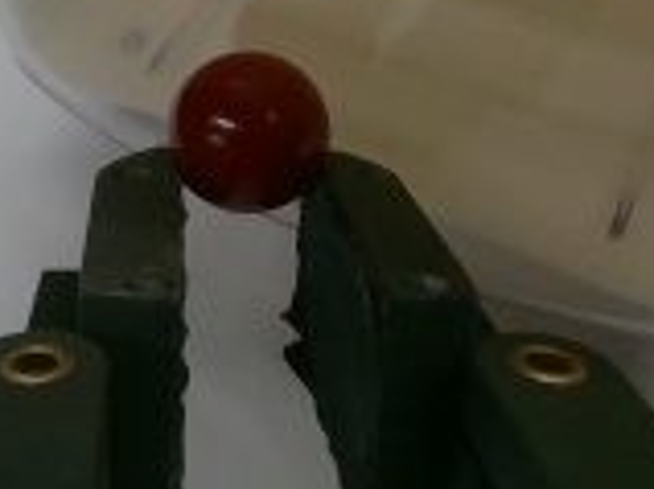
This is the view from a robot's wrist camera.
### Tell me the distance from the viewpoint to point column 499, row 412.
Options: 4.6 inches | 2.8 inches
2.8 inches

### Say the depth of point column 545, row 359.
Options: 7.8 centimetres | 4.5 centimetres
7.8 centimetres

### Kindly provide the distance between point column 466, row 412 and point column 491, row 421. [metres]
0.005 metres

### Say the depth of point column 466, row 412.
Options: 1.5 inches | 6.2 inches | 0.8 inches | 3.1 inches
3.1 inches

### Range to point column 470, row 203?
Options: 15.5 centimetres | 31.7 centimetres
15.5 centimetres

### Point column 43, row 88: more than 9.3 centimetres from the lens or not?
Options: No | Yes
Yes

